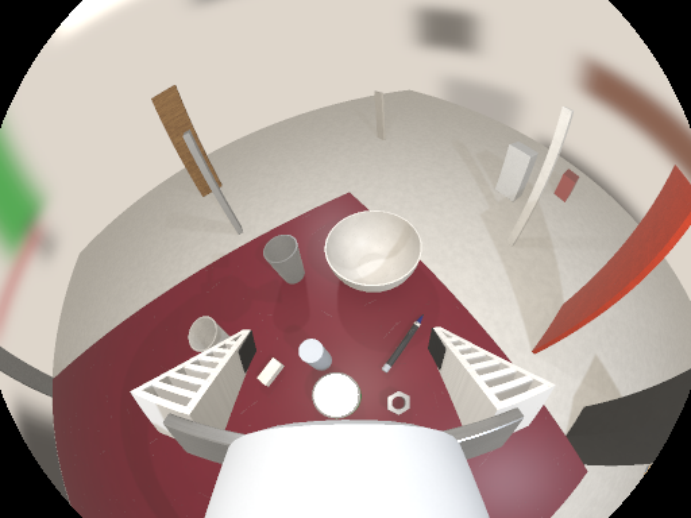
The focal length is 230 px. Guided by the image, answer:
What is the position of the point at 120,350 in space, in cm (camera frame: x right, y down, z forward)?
(-73.3, 29.7, 44.9)

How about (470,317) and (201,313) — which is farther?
(201,313)

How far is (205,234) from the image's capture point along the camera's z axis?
2.059m

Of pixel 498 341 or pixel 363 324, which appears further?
pixel 498 341

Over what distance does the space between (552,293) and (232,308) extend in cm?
197.7

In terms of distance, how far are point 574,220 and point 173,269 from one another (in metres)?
4.230

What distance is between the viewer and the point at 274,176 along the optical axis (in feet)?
8.217

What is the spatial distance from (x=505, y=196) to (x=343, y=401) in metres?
2.393

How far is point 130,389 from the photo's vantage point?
14.71 inches

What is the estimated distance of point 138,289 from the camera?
1.744 m

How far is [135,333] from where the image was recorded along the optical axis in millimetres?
483

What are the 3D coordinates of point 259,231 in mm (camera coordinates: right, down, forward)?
(-767, -248, 1950)

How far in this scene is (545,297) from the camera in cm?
121.8

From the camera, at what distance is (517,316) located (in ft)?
3.920

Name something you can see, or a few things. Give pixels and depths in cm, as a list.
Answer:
- bowl [373, 250]: 55.6 cm
- block [270, 371]: 39.4 cm
- can [336, 395]: 34.4 cm
- cup [282, 251]: 52.1 cm
- cylinder [315, 354]: 34.9 cm
- nut [402, 409]: 32.7 cm

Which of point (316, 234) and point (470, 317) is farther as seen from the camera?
point (316, 234)

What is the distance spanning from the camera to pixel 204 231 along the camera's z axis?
2090mm

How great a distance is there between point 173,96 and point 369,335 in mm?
2844
